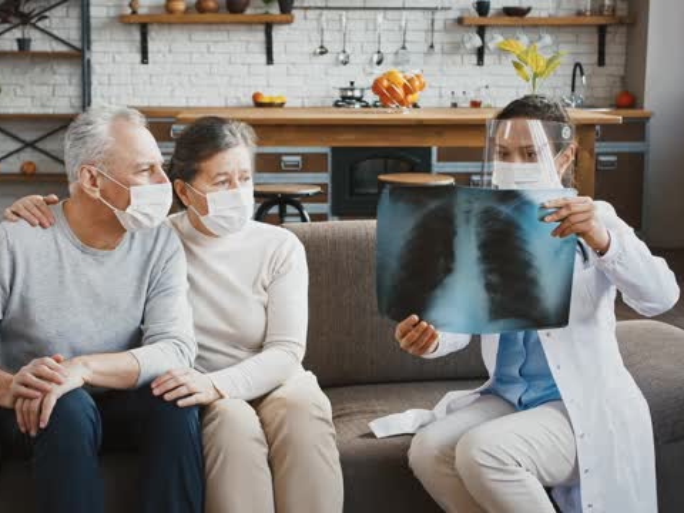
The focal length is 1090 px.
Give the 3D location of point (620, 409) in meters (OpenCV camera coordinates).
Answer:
(0.54, 0.30, 2.11)

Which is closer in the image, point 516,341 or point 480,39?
point 516,341

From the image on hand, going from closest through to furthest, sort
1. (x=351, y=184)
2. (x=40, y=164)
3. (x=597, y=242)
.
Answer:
1. (x=597, y=242)
2. (x=351, y=184)
3. (x=40, y=164)

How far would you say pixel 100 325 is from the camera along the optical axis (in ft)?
7.36

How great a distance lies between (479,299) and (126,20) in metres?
5.57

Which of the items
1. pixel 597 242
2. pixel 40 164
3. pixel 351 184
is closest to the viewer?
pixel 597 242

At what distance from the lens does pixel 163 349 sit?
85.8 inches

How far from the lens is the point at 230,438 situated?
6.82 feet

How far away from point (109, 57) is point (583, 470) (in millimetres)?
5890

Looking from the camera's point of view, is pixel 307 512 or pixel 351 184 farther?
pixel 351 184

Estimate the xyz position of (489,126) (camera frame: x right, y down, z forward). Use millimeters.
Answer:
(290, -257, 2156)

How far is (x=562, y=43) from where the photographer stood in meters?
7.56

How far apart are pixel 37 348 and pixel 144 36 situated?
538cm

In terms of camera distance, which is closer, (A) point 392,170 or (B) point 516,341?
(B) point 516,341

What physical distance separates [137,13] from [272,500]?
5653mm

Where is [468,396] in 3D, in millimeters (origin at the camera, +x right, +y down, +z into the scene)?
(266, 297, 2312)

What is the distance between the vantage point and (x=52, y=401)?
6.58ft

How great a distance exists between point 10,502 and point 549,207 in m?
1.21

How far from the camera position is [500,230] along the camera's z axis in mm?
2033

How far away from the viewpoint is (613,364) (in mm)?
2162

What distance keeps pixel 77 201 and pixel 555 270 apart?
0.99 meters

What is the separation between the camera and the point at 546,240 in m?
2.04

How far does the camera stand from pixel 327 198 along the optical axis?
6.21 m
